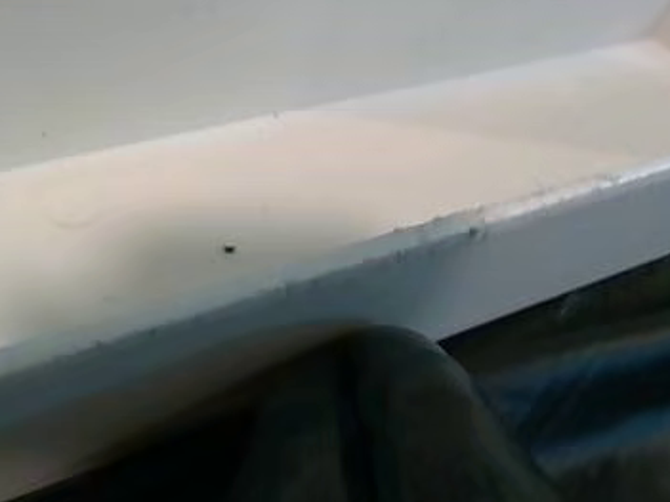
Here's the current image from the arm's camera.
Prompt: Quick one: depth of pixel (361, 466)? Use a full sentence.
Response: The image puts pixel (361, 466) at a depth of 2.6 in.

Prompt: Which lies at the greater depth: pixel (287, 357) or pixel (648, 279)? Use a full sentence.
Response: Comparing how far pixel (287, 357) and pixel (648, 279) are from the camera, the farther is pixel (648, 279).

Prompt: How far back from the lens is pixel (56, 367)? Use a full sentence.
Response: Looking through the camera, pixel (56, 367) is about 2.5 in away.

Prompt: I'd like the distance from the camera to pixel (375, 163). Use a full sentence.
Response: From the lens, pixel (375, 163) is about 5.8 in away.

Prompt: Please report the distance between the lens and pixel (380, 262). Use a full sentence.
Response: The distance from the camera to pixel (380, 262) is 3.1 in.

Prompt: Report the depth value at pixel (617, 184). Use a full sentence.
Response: Looking through the camera, pixel (617, 184) is about 3.6 in away.

